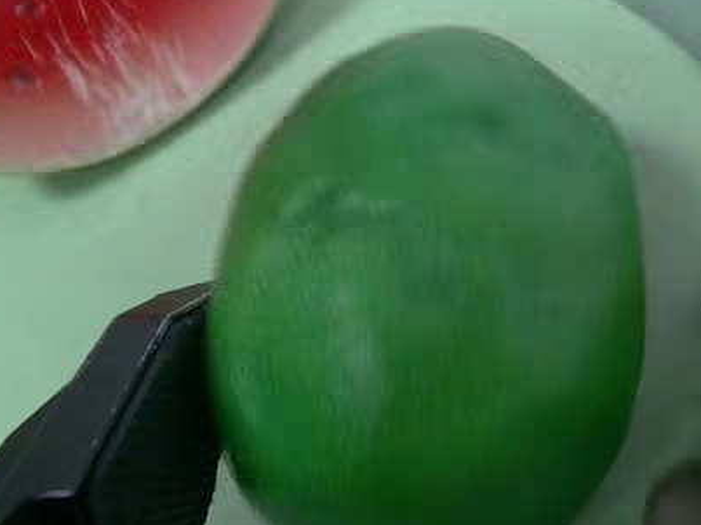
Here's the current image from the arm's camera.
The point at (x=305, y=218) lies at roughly 3 inches from the camera.
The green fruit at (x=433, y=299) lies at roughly 3 inches from the camera.
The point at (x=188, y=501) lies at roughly 3 inches from the camera.
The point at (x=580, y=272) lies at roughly 3 inches from the camera.
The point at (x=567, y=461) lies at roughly 3 inches from the camera.
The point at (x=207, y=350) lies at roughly 3 inches from the camera.
